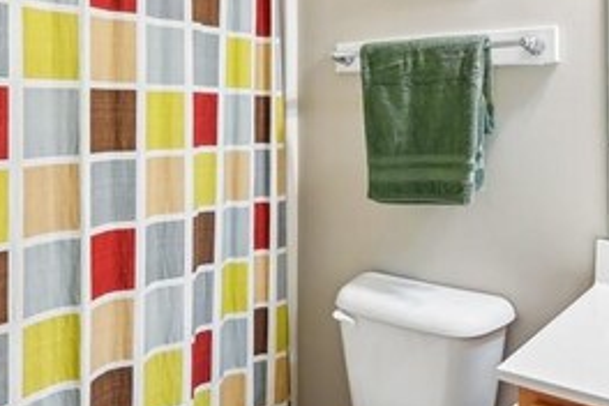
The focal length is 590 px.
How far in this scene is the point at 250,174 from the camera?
5.68ft

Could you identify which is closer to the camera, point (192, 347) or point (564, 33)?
point (564, 33)

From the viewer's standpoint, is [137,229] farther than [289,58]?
No

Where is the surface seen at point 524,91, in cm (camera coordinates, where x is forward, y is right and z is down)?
(134, 54, -27)

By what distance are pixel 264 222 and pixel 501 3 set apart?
0.93 m

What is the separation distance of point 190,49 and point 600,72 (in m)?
0.99

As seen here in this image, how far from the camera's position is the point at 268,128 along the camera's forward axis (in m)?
1.79

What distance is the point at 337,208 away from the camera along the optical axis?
1.79 meters

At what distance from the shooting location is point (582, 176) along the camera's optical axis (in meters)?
1.28

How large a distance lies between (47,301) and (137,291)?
0.19 metres

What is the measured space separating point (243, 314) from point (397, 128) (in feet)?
2.35

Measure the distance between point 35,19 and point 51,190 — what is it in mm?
343

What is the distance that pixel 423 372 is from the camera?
1.44 m

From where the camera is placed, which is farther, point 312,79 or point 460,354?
point 312,79

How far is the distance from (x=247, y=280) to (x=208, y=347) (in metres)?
0.20

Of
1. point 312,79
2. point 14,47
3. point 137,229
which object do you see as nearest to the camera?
point 14,47

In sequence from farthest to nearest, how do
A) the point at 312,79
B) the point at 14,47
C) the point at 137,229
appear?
the point at 312,79
the point at 137,229
the point at 14,47

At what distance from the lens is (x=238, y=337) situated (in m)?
1.81

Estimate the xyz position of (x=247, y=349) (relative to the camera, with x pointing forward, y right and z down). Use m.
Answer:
(1.82, -0.14, 0.40)

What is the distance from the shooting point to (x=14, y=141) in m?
1.25

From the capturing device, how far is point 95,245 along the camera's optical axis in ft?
4.58

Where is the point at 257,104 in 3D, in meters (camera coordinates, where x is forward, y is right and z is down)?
(1.76, -0.12, -0.30)

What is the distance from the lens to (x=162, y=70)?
4.88 feet
